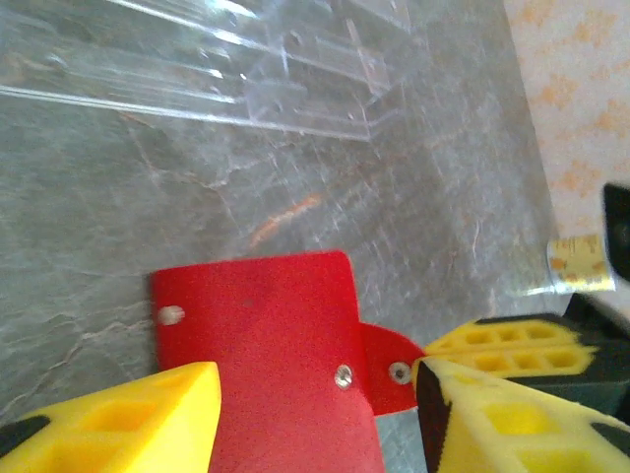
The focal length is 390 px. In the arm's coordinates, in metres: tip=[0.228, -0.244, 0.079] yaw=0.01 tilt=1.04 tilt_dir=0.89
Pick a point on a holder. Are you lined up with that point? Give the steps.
Holder: pixel (267, 336)
Where the gripper would land if it went straight down: (176, 370)
Gap right in the image ≈ 0.025 m
Gap up in the image ≈ 0.012 m
Image right, in the arm's axes = (cos(yaw), sin(yaw)) = (cos(0.01), sin(0.01)) = (1.000, 0.010)
Image up, in the arm's axes = (-sin(yaw), cos(yaw)) = (-0.010, 1.000)
Move = gap right · image right + gap up · image up = 0.025 · (1.000, 0.010) + 0.012 · (-0.010, 1.000) = (0.025, 0.012) m
Goal = tip + move = (0.228, -0.244) + (0.025, 0.012) = (0.253, -0.232) m
Distance to move = √(0.025² + 0.012²) = 0.028 m
Lined up (within 0.02 m)? 0.028 ≥ 0.02, so no
